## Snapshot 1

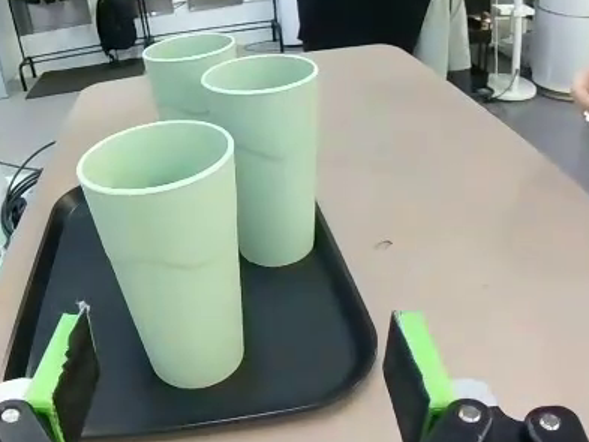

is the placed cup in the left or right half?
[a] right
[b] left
[b] left
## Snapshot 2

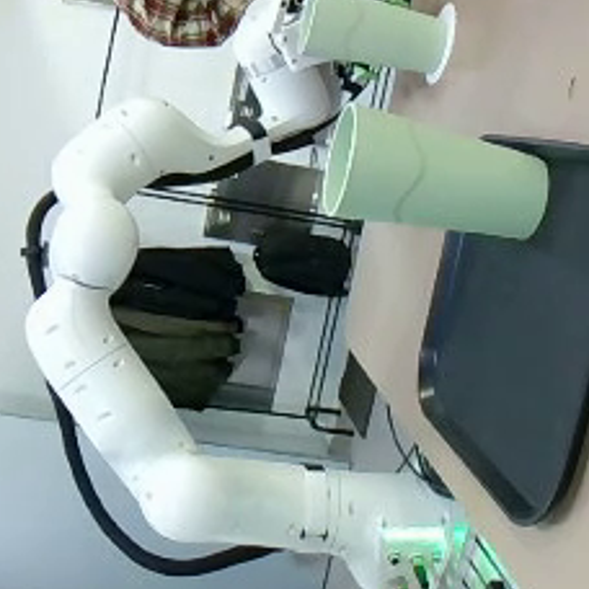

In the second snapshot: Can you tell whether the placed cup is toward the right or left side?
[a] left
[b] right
[b] right
